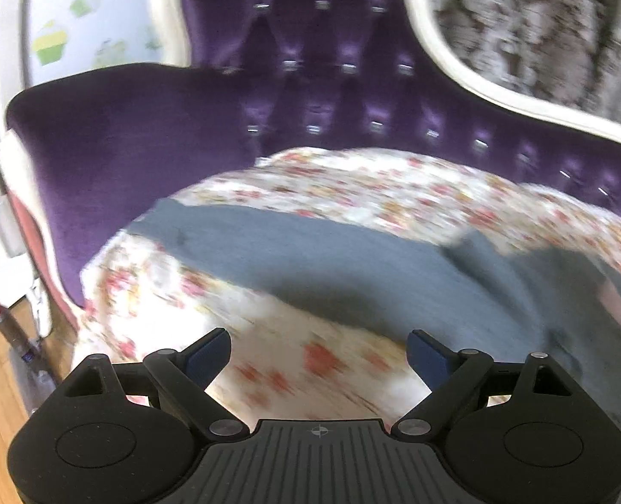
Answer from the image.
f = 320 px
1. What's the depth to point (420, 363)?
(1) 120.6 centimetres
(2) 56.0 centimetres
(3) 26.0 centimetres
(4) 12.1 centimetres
(4) 12.1 centimetres
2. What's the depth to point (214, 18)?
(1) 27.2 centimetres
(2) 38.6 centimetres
(2) 38.6 centimetres
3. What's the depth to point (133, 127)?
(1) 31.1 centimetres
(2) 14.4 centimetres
(1) 31.1 centimetres
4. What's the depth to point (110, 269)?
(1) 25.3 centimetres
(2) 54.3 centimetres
(1) 25.3 centimetres
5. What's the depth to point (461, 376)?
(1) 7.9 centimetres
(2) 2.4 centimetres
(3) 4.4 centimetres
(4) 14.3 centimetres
(1) 7.9 centimetres
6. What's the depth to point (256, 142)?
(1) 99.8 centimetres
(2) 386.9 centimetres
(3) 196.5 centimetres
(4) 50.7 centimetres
(4) 50.7 centimetres
